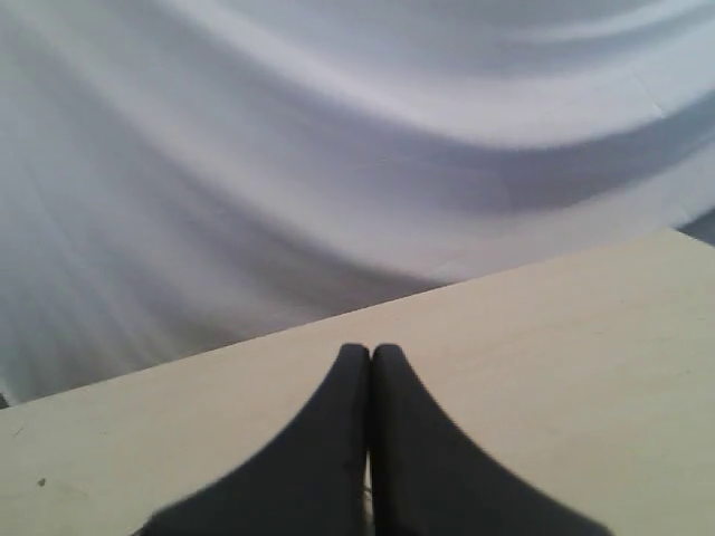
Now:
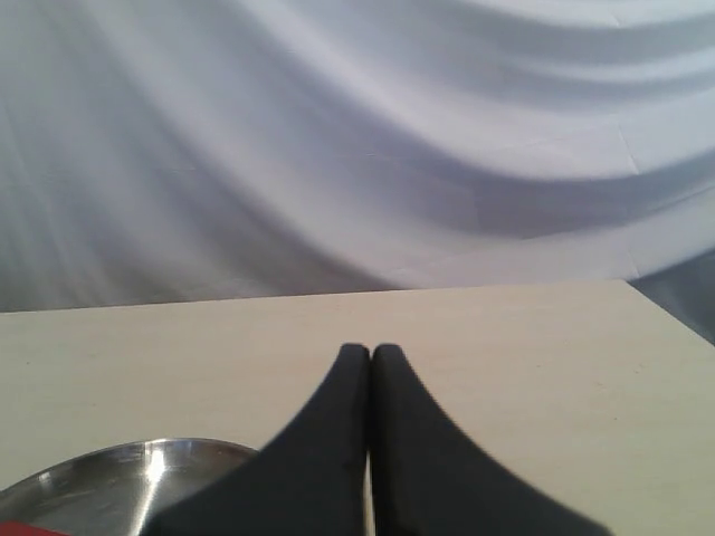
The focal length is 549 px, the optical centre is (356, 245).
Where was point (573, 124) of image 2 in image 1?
[585, 82]
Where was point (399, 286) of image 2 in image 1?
[444, 282]
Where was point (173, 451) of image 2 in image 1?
hidden
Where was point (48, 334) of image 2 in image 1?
[115, 399]
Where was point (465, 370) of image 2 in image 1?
[519, 353]
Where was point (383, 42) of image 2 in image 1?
[375, 49]
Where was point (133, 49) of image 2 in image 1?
[142, 114]
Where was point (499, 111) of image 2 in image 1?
[506, 87]
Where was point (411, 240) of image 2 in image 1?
[447, 235]
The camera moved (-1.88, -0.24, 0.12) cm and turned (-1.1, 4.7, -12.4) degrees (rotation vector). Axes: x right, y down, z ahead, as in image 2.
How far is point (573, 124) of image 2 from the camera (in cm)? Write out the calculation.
Same point in image 1: (585, 82)
Lens distortion: small
Without the rotation = (585, 82) rotated by (1.1, -4.7, 12.4) degrees = (565, 123)
Shift in x = 565 − 573 = -8 px, too small to triangulate
Estimated depth ≈ 110.7 cm
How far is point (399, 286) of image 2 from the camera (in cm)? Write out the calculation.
Same point in image 1: (444, 282)
Lens distortion: small
Without the rotation = (444, 282) rotated by (1.1, -4.7, 12.4) degrees = (390, 284)
Shift in x = 390 − 399 = -9 px, too small to triangulate
Estimated depth ≈ 121.2 cm
